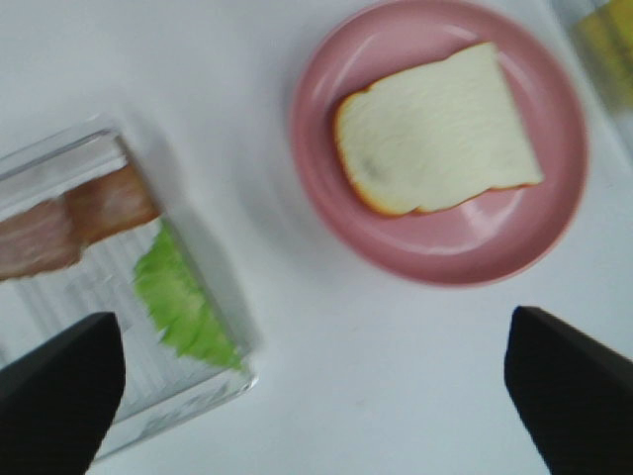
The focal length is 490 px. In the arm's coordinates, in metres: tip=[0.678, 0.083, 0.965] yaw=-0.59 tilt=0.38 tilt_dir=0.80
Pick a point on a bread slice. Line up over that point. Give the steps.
Bread slice: pixel (431, 138)
Going straight down, the gripper lands at: (285, 261)
Offset right in the image ~ 0.096 m
Offset up in the image ~ 0.086 m
Image right, in the arm's axes = (cos(yaw), sin(yaw)) = (cos(-0.59), sin(-0.59)) = (0.831, -0.556)
Image up, in the arm's axes = (-sin(yaw), cos(yaw)) = (0.556, 0.831)
Move = offset right * image right + offset up * image up = 0.096 * (0.831, -0.556) + 0.086 * (0.556, 0.831) = (0.128, 0.018) m
New position = tip + move = (0.678, 0.083) + (0.128, 0.018) = (0.806, 0.101) m
Distance to move = sqrt(0.128**2 + 0.018**2) = 0.129 m
Lined up to begin with (within 0.02 m)? 0.129 >= 0.02, so no
